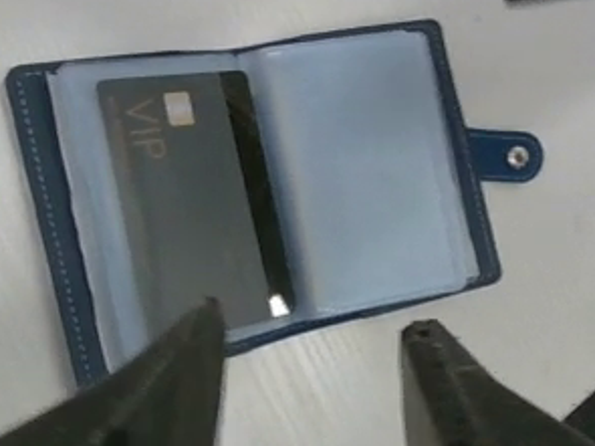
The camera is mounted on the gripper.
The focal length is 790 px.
<question>Estimate the distance from the camera to the card holder @ (362,180). A rough figure will do.</question>
<answer>29cm</answer>
<question>Of the spot at (71,25) and the spot at (202,352), is the latter farther from the camera?</question>
<answer>no</answer>
<question>The spot at (291,202): less than 34cm from camera?</question>
<answer>yes</answer>
<question>Tell me the distance from the viewpoint to the spot at (581,239). A rough figure will do.</question>
<answer>35cm</answer>
<question>What depth would a depth sensor at the camera report for the spot at (317,406)? A rough figure will do.</question>
<answer>28cm</answer>
